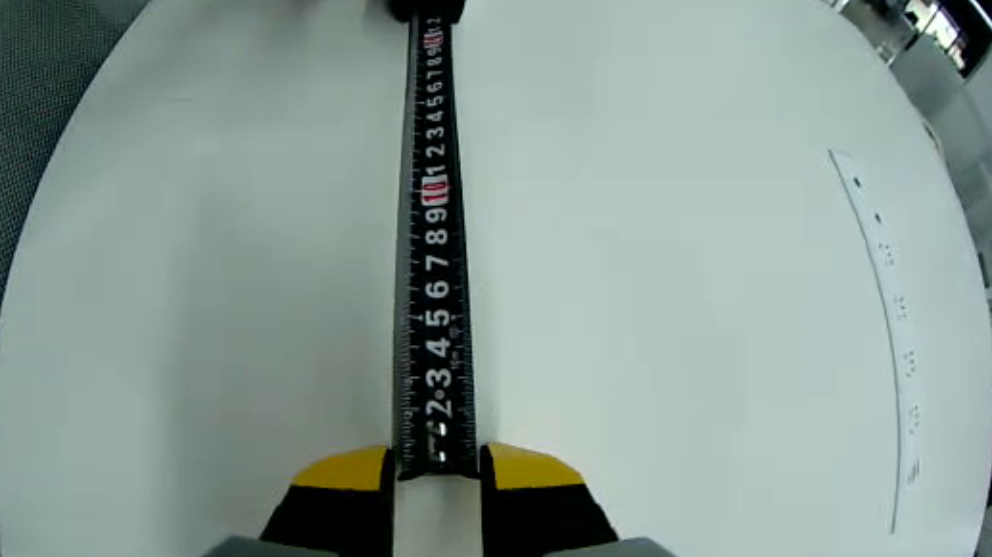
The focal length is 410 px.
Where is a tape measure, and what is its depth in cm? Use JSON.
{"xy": [432, 400], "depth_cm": 11.6}
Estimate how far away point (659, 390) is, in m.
0.14
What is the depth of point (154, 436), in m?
0.12
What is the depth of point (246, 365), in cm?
13.6
